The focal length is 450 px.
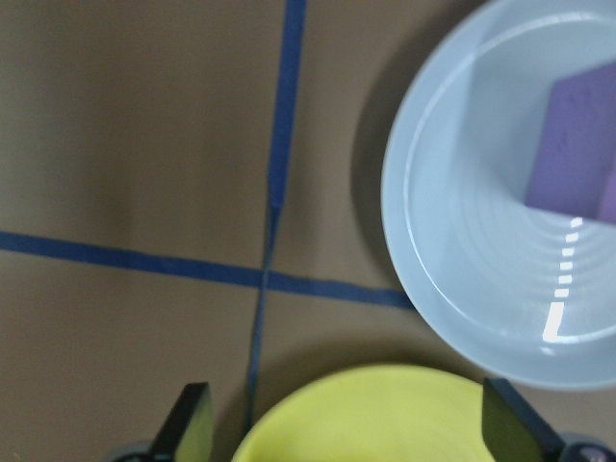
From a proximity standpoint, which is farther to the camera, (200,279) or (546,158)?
(200,279)

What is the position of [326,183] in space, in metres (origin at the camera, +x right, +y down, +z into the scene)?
(0.008, -0.025, 0.234)

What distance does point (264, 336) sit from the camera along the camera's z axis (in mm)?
249

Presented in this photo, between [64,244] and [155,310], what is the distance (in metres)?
0.061

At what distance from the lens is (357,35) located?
0.221m

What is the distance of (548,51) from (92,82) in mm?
229

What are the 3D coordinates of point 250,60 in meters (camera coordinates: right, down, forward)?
(-0.031, -0.086, 0.225)

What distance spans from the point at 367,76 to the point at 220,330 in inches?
6.20

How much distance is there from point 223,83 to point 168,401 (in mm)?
181

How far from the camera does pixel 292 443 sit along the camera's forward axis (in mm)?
254

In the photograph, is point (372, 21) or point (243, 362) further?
point (243, 362)

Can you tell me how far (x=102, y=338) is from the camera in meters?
0.253

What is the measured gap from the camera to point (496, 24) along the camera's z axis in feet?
0.693

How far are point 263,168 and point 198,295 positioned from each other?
0.079 meters

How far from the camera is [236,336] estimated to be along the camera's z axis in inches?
9.84

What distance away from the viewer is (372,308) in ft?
0.802

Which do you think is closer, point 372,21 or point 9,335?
point 372,21

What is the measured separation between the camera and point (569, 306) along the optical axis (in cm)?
23.7

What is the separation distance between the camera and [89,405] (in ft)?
0.854

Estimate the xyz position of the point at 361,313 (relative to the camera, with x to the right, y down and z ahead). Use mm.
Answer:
(27, 46, 245)

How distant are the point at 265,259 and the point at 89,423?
0.146m
